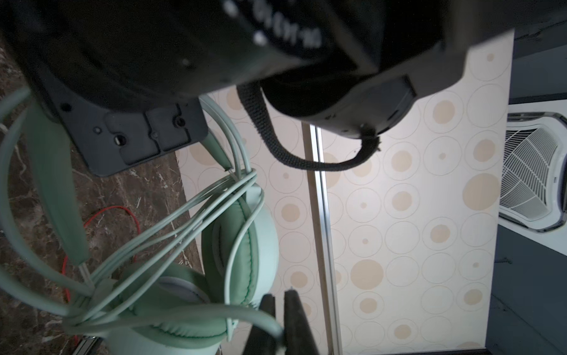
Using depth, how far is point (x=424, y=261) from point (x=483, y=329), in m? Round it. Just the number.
0.33
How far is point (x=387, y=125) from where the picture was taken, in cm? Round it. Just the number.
11
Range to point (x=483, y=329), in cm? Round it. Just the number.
73
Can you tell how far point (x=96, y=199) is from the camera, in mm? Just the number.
359
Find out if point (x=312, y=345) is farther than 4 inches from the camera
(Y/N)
N
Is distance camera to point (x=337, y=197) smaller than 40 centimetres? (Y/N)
N
